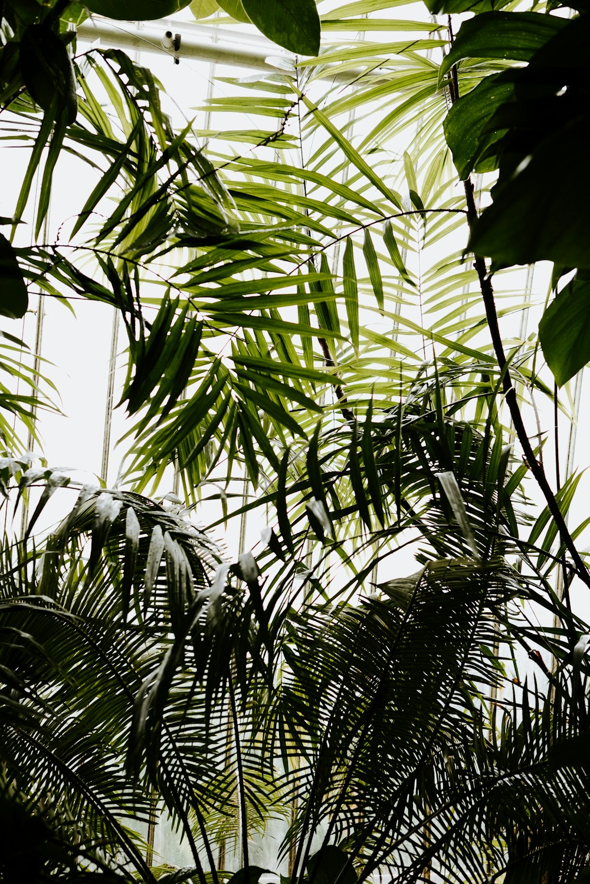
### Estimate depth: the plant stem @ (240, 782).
2.72 m

